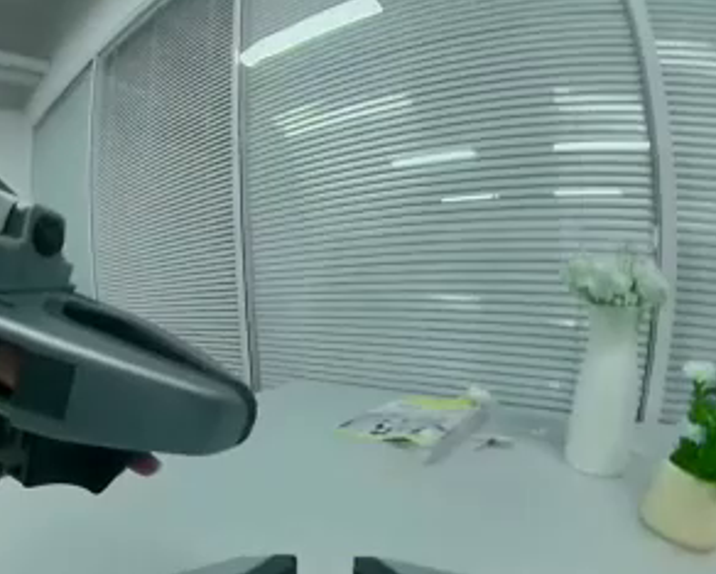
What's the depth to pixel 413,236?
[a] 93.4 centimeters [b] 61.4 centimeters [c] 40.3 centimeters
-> [a] 93.4 centimeters
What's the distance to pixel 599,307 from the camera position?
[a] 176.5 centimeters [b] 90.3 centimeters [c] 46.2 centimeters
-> [c] 46.2 centimeters
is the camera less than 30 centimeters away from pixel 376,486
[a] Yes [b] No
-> [b] No
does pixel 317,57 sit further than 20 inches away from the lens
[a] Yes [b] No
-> [a] Yes
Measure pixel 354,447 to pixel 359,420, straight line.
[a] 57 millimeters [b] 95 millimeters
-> [b] 95 millimeters
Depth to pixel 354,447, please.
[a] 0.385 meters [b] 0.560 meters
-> [b] 0.560 meters
